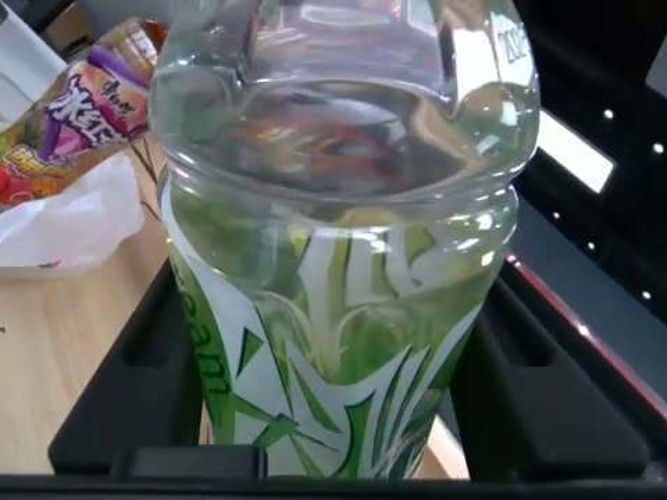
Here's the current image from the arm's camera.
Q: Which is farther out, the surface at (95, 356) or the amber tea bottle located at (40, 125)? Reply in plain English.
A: Depth comparison of the surface at (95, 356) and the amber tea bottle located at (40, 125): the farther is the surface at (95, 356).
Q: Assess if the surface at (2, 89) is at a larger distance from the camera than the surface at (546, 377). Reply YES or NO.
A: YES
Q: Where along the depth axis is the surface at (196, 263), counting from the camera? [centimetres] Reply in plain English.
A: The surface at (196, 263) lies at roughly 7.5 cm from the camera.
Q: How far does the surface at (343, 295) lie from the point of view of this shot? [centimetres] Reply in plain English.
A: The surface at (343, 295) sits 7.2 cm from the camera.
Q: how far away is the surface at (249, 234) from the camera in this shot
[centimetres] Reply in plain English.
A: In camera coordinates, the surface at (249, 234) has a depth of 7.1 cm.
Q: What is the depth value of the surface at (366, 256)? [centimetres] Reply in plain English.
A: The photo places the surface at (366, 256) at a depth of 7.1 cm.
